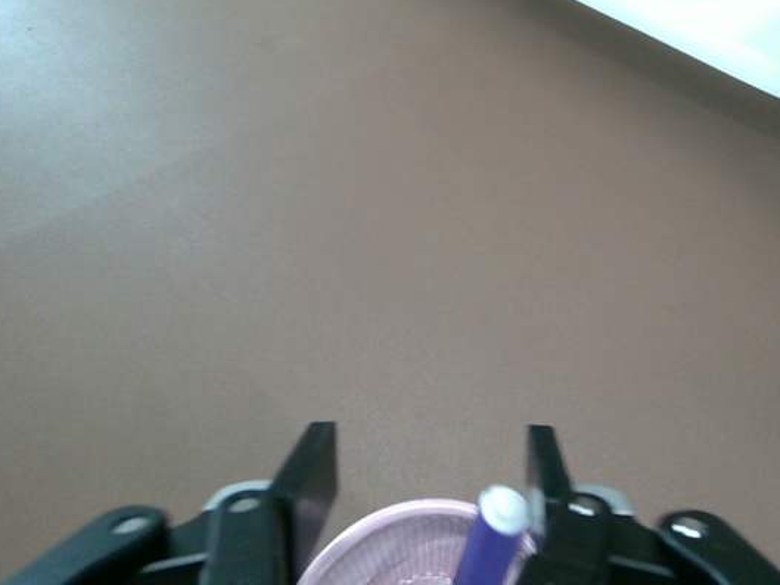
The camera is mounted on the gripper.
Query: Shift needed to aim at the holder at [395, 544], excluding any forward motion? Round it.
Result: That's 2 cm to the left and 8 cm down.
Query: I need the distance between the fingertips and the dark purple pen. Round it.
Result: The fingertips are 3 cm from the dark purple pen.
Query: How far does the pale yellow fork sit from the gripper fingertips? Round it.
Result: The camera can't see the pale yellow fork from here.
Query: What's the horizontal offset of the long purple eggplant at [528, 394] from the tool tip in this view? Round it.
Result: I can't see the long purple eggplant here.
